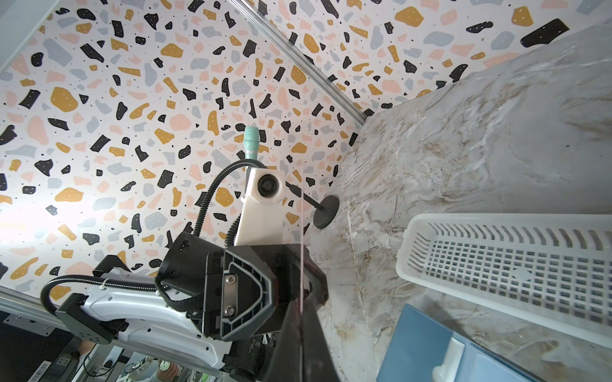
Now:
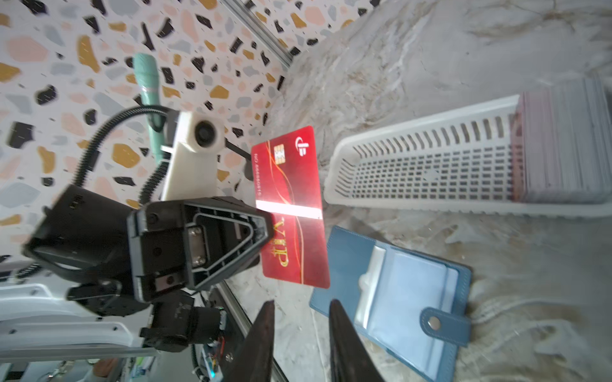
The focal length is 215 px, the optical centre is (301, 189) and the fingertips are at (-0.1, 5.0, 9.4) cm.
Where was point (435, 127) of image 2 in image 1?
[526, 225]
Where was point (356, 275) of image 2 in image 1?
[430, 365]
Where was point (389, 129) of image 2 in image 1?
[471, 216]
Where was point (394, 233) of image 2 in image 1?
[475, 328]
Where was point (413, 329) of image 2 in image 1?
out of view
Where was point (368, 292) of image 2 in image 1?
out of view
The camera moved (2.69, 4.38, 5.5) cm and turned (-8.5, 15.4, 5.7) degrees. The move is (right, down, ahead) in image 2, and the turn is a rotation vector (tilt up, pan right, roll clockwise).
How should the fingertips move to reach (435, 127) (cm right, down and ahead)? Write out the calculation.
Match in image 1: (526, 225)
Lens distortion: small, but non-square pixels can throw off triangulation
Depth by eye ≈ 25.1 cm
Right of the camera ≈ 15.7 cm
Down from the camera ≈ -6.8 cm
From the fingertips = (right, down, depth) - fingertips = (15.7, -6.8, 25.1) - (-0.1, 5.0, 9.4) = (15.8, -11.8, 15.7) cm
Between the fingers? no
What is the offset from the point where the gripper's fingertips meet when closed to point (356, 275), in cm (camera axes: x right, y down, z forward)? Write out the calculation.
Match in image 1: (430, 365)
Lens distortion: small, but non-square pixels can throw off triangulation
Depth by eye ≈ 27.2 cm
Right of the camera ≈ 7.0 cm
Down from the camera ≈ 10.2 cm
From the fingertips = (right, down, depth) - fingertips = (7.0, 10.2, 27.2) - (-0.1, 5.0, 9.4) = (7.1, 5.2, 17.8) cm
Between the fingers? no
